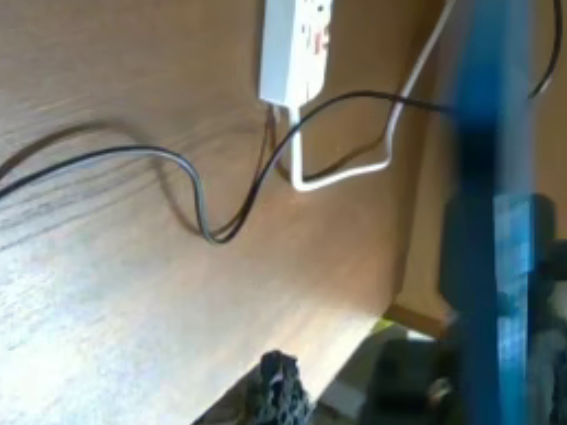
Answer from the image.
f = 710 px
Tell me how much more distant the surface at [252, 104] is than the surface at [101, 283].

About 8.0 centimetres.

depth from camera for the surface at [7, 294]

About 38.5 centimetres.

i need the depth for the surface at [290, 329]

About 70.4 centimetres.

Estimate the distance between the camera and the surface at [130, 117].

About 41.9 centimetres.

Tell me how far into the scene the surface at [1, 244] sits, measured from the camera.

About 37.2 centimetres.

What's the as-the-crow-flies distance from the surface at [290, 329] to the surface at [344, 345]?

About 17.2 centimetres.

